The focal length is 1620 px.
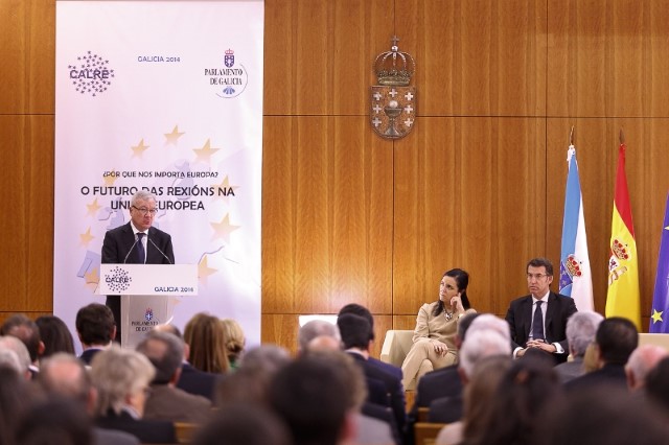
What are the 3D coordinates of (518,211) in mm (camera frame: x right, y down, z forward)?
(1731, -103, 15179)

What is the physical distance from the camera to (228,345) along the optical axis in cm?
920

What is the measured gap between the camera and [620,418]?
2883 millimetres

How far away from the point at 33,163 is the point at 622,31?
5686 mm

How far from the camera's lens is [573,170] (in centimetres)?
1467

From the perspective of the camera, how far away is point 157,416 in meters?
7.08

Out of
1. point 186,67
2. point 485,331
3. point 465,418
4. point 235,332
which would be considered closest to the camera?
point 465,418

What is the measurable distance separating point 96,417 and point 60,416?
273 centimetres

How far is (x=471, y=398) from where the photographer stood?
200 inches

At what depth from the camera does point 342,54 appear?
1524 centimetres

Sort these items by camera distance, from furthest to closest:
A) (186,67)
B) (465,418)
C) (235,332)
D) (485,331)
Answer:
(186,67) > (235,332) > (485,331) > (465,418)

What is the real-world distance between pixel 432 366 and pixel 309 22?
147 inches

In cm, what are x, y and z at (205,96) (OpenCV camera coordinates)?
(-121, -118, 1515)

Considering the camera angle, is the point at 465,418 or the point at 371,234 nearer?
the point at 465,418

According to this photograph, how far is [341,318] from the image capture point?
30.6 ft

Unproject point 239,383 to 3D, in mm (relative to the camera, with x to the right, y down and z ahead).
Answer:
(-312, 532, 5334)

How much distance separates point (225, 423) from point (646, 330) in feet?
41.2

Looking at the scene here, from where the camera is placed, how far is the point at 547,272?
522 inches

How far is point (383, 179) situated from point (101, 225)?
266cm

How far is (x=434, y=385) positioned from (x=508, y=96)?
23.7ft

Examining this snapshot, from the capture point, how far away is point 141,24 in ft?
49.8

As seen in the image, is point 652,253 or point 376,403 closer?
point 376,403

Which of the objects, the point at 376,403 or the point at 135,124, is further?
the point at 135,124
